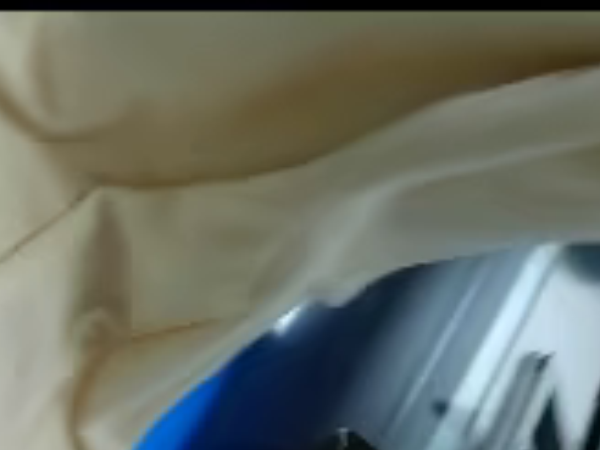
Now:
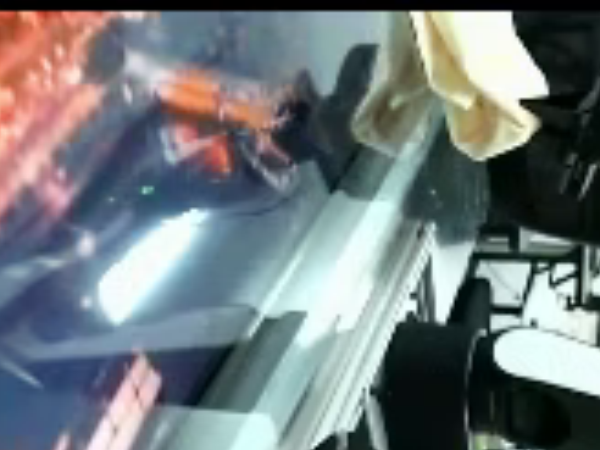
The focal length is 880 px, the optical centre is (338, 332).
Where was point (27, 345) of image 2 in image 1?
out of view
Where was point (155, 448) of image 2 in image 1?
out of view
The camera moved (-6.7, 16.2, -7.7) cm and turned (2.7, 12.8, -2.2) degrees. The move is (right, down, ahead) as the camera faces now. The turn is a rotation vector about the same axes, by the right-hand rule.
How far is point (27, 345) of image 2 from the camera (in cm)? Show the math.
Same point in image 1: out of view, so can't triangulate
Estimated depth: about 36.6 cm
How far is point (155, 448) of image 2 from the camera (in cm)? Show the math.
Same point in image 1: out of view, so can't triangulate
Estimated depth: about 46.9 cm
